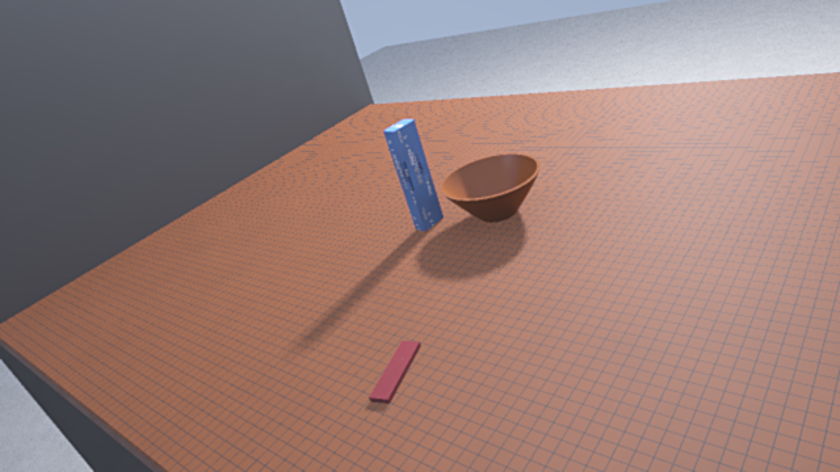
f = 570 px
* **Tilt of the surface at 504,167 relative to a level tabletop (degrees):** 56
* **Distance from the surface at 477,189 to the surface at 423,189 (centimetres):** 7
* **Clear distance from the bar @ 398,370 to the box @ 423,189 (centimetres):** 21
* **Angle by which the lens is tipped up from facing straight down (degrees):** 63
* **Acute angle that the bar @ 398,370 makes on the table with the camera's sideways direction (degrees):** 67
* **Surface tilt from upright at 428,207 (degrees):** 0
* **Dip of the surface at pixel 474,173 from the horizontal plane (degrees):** 56
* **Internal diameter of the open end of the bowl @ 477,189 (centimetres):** 11
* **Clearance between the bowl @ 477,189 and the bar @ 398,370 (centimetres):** 18
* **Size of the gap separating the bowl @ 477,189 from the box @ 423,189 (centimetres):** 1
